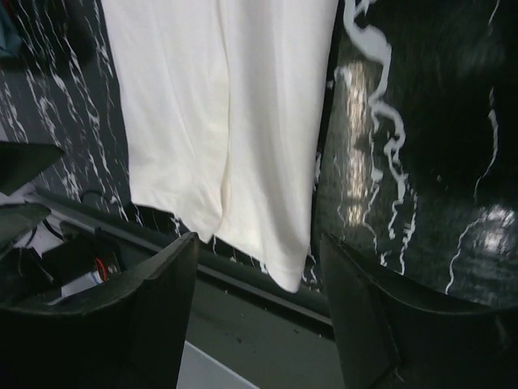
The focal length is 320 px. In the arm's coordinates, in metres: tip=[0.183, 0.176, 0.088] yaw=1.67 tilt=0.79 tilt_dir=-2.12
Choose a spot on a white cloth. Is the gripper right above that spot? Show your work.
White cloth: pixel (222, 77)
Where the gripper would land: (335, 188)
Offset right in the picture ≈ -0.086 m
Offset up in the picture ≈ 0.065 m
Picture right, in the arm's axes = (cos(yaw), sin(yaw)) = (cos(1.67), sin(1.67)) = (-0.099, 0.995)
Picture up, in the arm's axes = (-sin(yaw), cos(yaw)) = (-0.995, -0.099)
Move = offset right × picture right + offset up × picture up = -0.086 × (-0.099, 0.995) + 0.065 × (-0.995, -0.099) = (-0.056, -0.092) m
New position = tip + move = (0.183, 0.176) + (-0.056, -0.092) = (0.127, 0.084) m
Distance to move = √((-0.056)² + (-0.092)²) = 0.108 m
Lined up (within 0.02 m)? 0.108 ≥ 0.02, so no
